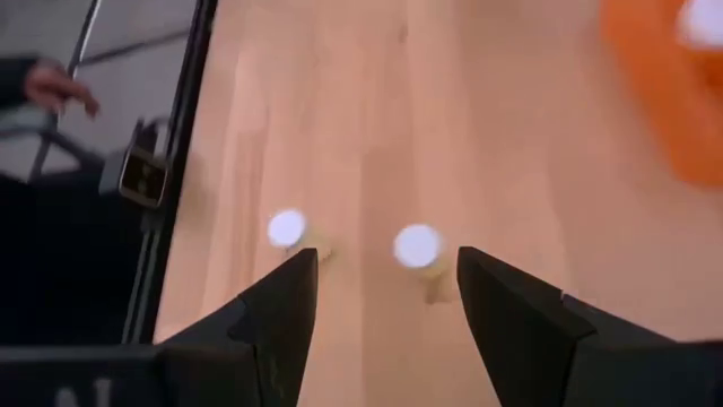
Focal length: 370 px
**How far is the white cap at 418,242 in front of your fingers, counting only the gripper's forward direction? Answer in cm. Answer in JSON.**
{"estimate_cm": 9.9}

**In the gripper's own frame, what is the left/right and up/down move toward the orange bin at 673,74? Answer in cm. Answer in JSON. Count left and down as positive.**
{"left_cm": -17.8, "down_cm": -5.2}

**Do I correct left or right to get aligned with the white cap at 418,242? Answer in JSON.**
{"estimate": "right"}

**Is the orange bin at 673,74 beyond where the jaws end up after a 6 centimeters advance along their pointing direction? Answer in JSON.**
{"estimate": true}

